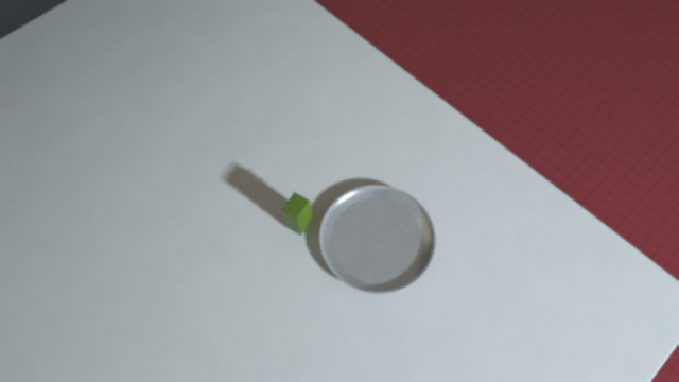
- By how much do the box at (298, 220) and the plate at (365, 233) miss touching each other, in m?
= 0.018
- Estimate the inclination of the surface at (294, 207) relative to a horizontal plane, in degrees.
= 0
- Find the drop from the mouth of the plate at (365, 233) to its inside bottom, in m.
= 0.011
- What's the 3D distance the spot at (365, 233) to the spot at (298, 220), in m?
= 0.105
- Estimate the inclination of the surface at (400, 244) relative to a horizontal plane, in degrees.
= 0
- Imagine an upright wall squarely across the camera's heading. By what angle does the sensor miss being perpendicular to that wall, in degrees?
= 27
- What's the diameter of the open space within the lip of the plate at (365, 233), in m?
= 0.163
